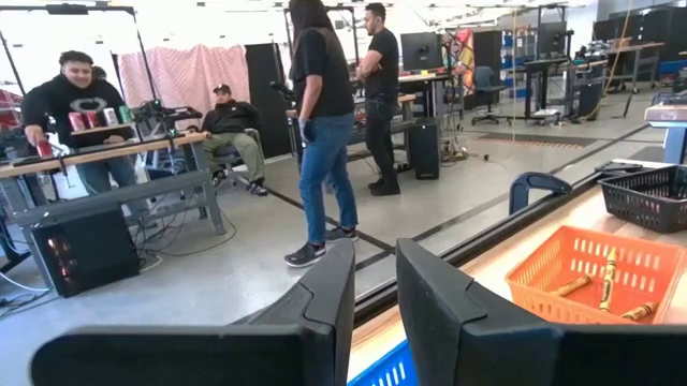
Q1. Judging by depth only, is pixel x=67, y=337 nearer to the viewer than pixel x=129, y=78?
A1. yes

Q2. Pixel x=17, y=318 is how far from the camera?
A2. Its depth is about 2.07 metres.

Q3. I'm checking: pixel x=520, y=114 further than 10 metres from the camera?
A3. no

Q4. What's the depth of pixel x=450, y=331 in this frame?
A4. About 0.06 metres.

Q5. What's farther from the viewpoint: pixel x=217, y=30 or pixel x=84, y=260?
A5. Pixel x=217, y=30 is the more distant one.

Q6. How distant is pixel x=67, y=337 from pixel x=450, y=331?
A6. Approximately 0.06 metres.

